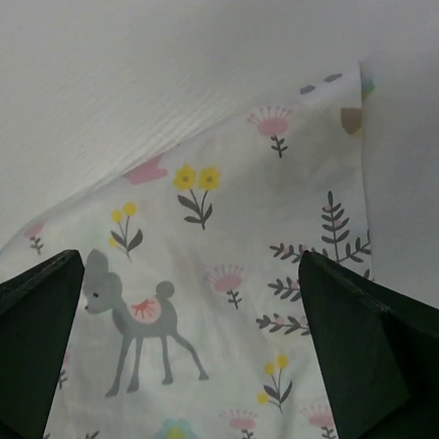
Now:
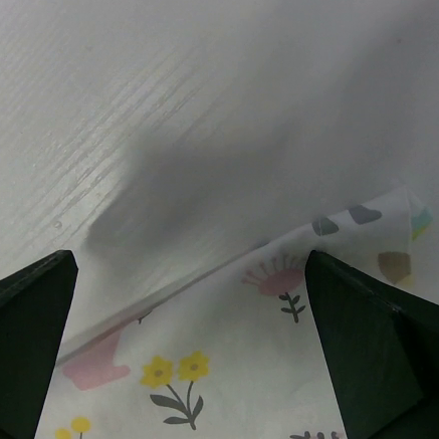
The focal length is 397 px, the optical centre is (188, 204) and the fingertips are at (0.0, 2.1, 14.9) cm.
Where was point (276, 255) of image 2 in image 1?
[271, 106]
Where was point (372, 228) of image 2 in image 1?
[336, 91]
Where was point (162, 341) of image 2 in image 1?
[190, 155]
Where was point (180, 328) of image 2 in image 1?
[202, 148]
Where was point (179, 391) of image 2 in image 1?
[197, 196]
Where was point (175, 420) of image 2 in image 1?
[192, 219]
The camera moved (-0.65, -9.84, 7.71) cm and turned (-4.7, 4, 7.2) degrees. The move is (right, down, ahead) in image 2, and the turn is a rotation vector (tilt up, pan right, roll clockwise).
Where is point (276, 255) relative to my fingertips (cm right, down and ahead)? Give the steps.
Match in image 1: (271, 106)
Lens distortion: small
With the camera's turn undone = (271, 106) rotated by (4.7, -4, -7.2) degrees = (229, 64)
Parallax in y = 64 - 255 = -191 px
Pixels from centre = 64 - 204 = -140 px
Depth = (focal length * move down - pixels from centre * move ahead) / parallax = (397 * (-9.84) - (-140) * 7.71) / (-191) = (-3906.48 - (-1079.4)) / (-191) = -2827.08 / (-191) = 14.8 cm
Right of the camera = (x - centre x) * depth / focal length = (276 - 188) * 14.8 / 397 = 3.3 cm
Down from the camera = (y - centre y) * depth / focal length = (255 - 204) * 14.8 / 397 = 1.9 cm
Offset = (right, down, depth) - fingertips = (3.3, 1.9, 14.8) - (0.0, 2.1, 14.9) = (3.3, -0.2, -0.1) cm
If I closed now, would that point be between the fingertips? maybe
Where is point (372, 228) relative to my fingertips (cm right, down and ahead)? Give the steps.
Match in image 1: (336, 91)
Lens distortion: small
With the camera's turn undone = (336, 91) rotated by (4.7, -4, -7.2) degrees = (292, 42)
Parallax in y = 42 - 228 = -186 px
Pixels from centre = 42 - 204 = -162 px
Depth = (focal length * move down - pixels from centre * move ahead) / parallax = (397 * (-9.84) - (-162) * 7.71) / (-186) = (-3906.48 - (-1249.02)) / (-186) = -2657.46 / (-186) = 14.3 cm
Right of the camera = (x - centre x) * depth / focal length = (372 - 188) * 14.3 / 397 = 6.6 cm
Down from the camera = (y - centre y) * depth / focal length = (228 - 204) * 14.3 / 397 = 0.9 cm
Offset = (right, down, depth) - fingertips = (6.6, 0.9, 14.3) - (0.0, 2.1, 14.9) = (6.6, -1.2, -0.6) cm
If I closed now, would that point be between the fingertips? no
